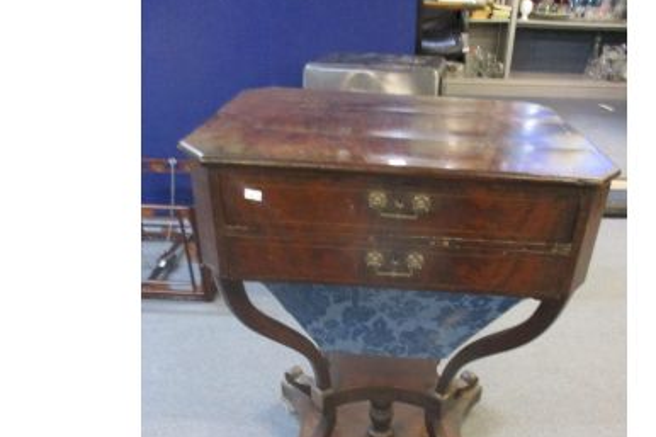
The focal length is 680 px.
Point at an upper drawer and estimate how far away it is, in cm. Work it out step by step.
Position in the image: (396, 204)
Edge pixels: (220, 194), (576, 215)
Size in the image = √((576 - 220)² + (215 - 194)²) = 357 px
Physical size ≈ 46.0 cm
Distance from the camera = focal length · physical size / size in the image = 680 · 46.0 / 357 = 87.6 cm
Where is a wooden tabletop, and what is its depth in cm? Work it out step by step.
Position in the image: (398, 136)
Edge pixels: (187, 136), (616, 167)
Size in the image = √((616 - 187)² + (167 - 136)²) = 430 px
Physical size ≈ 59.7 cm
Distance from the camera = focal length · physical size / size in the image = 680 · 59.7 / 430 = 94.4 cm
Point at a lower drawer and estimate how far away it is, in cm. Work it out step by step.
Position in the image: (401, 267)
Edge pixels: (225, 257), (568, 274)
Size in the image = √((568 - 225)² + (274 - 257)²) = 343 px
Physical size ≈ 46.1 cm
Distance from the camera = focal length · physical size / size in the image = 680 · 46.1 / 343 = 91.4 cm
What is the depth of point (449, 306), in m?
1.08
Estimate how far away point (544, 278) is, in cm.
90.9
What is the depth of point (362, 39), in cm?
196.3
